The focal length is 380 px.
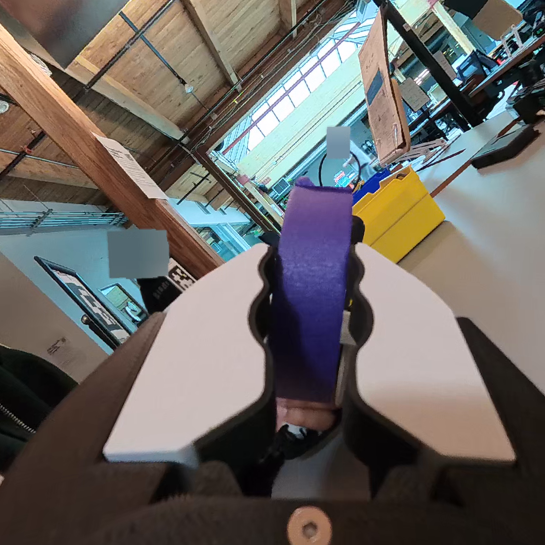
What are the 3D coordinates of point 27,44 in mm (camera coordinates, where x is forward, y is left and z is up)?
(2397, 1407, 1336)

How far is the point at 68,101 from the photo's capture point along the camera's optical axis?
215.1 cm

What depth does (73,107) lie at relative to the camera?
2.131m

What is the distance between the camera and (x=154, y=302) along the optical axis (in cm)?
150.0

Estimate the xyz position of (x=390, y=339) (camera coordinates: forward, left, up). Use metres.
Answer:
(0.085, -0.028, -0.016)

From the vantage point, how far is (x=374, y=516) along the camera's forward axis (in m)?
0.051

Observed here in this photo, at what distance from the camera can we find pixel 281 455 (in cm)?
34.3

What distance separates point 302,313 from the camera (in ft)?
0.425

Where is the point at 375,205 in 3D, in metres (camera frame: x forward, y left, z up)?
(0.558, -0.160, 0.100)

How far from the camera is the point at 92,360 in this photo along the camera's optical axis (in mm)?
3995

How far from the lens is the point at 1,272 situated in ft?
13.105

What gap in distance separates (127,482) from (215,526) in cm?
1.8

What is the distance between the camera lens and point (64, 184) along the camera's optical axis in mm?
5211
